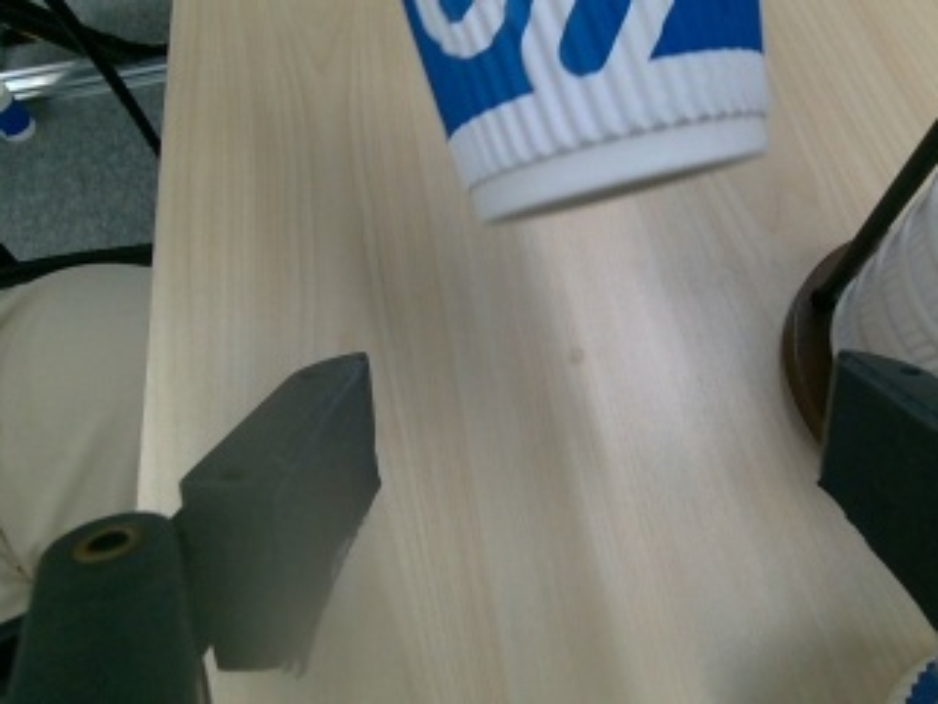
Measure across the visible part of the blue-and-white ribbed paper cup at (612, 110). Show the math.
True size ≈ 5.4 cm
Edge pixels: (441, 110), (766, 110)
Size in the image = 766 - 441 = 325 px
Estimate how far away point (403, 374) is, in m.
0.222
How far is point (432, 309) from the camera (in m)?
0.233
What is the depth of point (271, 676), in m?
0.181
